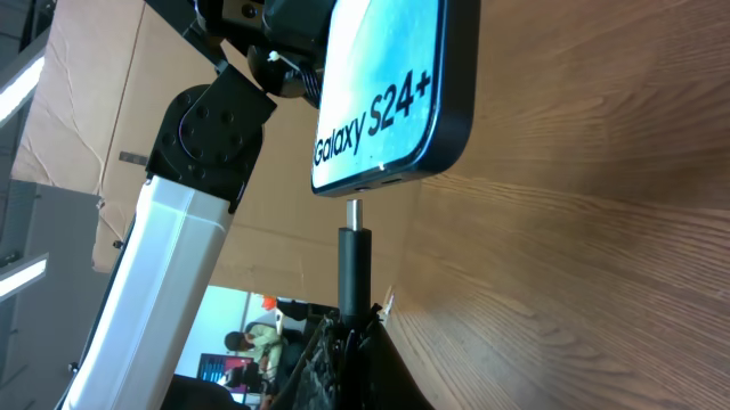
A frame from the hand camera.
Where along the depth axis is the charger at <355, 268>, counting from the camera? Roughly is fine. Answer: Measured from the camera, the charger at <355, 268> is 91 mm away.
What is the depth value of the point at <502, 267>? Roughly is fine. Answer: The estimated depth of the point at <502, 267> from the camera is 560 mm.
From the camera's point of view, is the point at <309, 91> more than 300 mm away? Yes or no? Answer: No
how much farther is the point at <436, 375> compared to the point at <170, 177>
Roughly is fine. Answer: The camera's distance to the point at <436, 375> is greater than its distance to the point at <170, 177> by 434 mm.
the point at <82, 379> or the phone at <382, 79> nearer to camera Answer: Out of the point at <82, 379> and the phone at <382, 79>, closest to the camera is the phone at <382, 79>.
What's the depth of the point at <73, 349> in this frame? Roughly is fine. Answer: The point at <73, 349> has a depth from the camera of 3199 mm.
